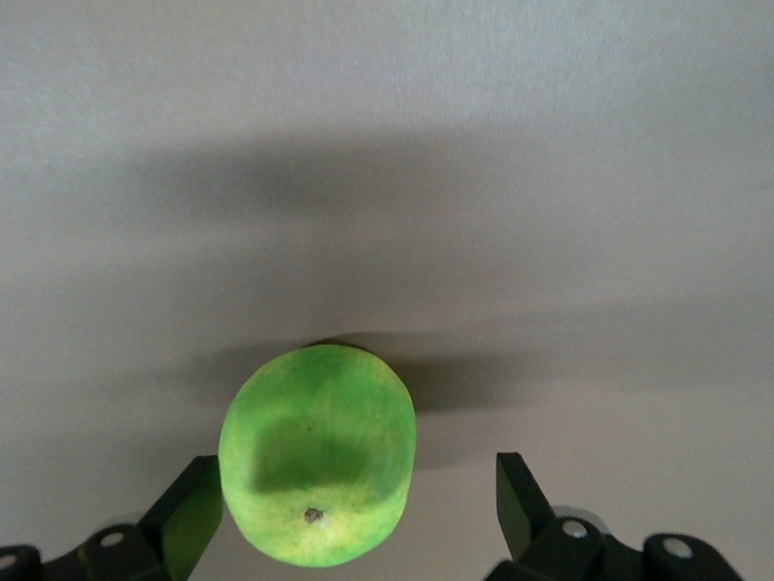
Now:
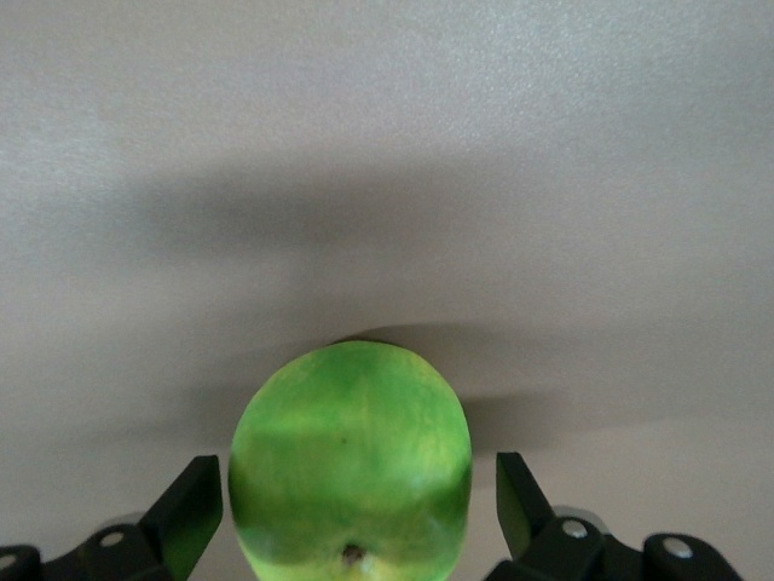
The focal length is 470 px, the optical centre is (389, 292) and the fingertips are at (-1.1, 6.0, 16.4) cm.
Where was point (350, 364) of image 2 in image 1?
[320, 367]
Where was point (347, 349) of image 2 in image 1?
[320, 352]
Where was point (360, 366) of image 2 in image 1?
[329, 368]
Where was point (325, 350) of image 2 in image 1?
[303, 352]
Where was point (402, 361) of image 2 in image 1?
[364, 365]
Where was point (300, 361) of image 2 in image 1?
[281, 359]
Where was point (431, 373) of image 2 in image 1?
[387, 375]
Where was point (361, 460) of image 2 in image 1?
[321, 444]
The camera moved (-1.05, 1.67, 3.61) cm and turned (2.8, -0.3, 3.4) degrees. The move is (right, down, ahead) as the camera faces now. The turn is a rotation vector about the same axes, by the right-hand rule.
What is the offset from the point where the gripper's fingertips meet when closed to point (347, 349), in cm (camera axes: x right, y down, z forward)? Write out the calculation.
Match in image 1: (320, 352)
Lens distortion: small
Corrected for the turn = (320, 352) rotated by (-2.8, 0.3, -3.4) degrees = (326, 379)
Parallax in y = 379 - 349 = 30 px
Pixels from centre = 379 - 292 = 87 px
Depth = (focal length * move down - pixels from centre * move ahead) / parallax = (470 * 1.67 - 87 * 3.61) / 30 = (784.9 - 314.07) / 30 = 470.83 / 30 = 15.7 cm
Right of the camera = (x - centre x) * depth / focal length = (347 - 389) * 15.7 / 470 = -1.4 cm
Down from the camera = (y - centre y) * depth / focal length = (349 - 292) * 15.7 / 470 = 1.9 cm
Offset = (right, down, depth) - fingertips = (-1.4, 1.9, 15.7) - (-1.1, 6.0, 16.4) = (-0.3, -4.1, -0.7) cm
If I closed now, would that point be between the fingertips? no
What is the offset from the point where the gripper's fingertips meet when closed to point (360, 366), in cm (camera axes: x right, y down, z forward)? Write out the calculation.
Match in image 1: (329, 368)
Lens distortion: small
Corrected for the turn = (329, 368) rotated by (-2.8, 0.3, -3.4) degrees = (336, 395)
Parallax in y = 395 - 366 = 29 px
Pixels from centre = 395 - 292 = 103 px
Depth = (focal length * move down - pixels from centre * move ahead) / parallax = (470 * 1.67 - 103 * 3.61) / 29 = (784.9 - 371.83) / 29 = 413.07 / 29 = 14.2 cm
Right of the camera = (x - centre x) * depth / focal length = (360 - 389) * 14.2 / 470 = -0.9 cm
Down from the camera = (y - centre y) * depth / focal length = (366 - 292) * 14.2 / 470 = 2.2 cm
Offset = (right, down, depth) - fingertips = (-0.9, 2.2, 14.2) - (-1.1, 6.0, 16.4) = (0.2, -3.8, -2.2) cm
If I closed now, would that point be between the fingertips? no
